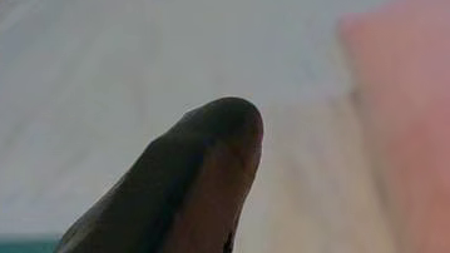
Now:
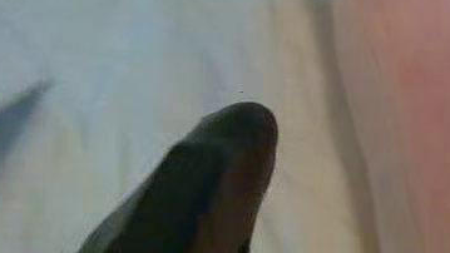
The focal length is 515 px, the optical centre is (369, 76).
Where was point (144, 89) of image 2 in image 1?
hidden
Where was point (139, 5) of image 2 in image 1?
hidden
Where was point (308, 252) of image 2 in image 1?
out of view
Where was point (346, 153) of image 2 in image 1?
[397, 218]
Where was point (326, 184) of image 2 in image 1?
[382, 246]
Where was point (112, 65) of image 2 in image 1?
hidden
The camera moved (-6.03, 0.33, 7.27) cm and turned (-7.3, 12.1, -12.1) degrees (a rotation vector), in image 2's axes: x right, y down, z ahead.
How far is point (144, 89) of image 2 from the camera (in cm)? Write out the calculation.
Match in image 1: hidden, so can't triangulate
Depth by eye ≈ 29.2 cm
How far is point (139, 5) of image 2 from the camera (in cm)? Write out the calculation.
Match in image 1: hidden, so can't triangulate
Depth by eye ≈ 35.0 cm
